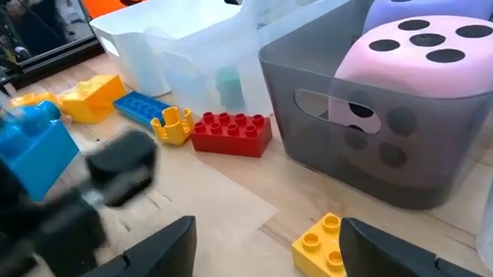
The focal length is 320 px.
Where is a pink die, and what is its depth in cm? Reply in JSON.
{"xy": [422, 72], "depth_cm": 15.4}
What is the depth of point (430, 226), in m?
0.182
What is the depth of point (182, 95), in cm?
31.4
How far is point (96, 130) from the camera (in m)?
0.357
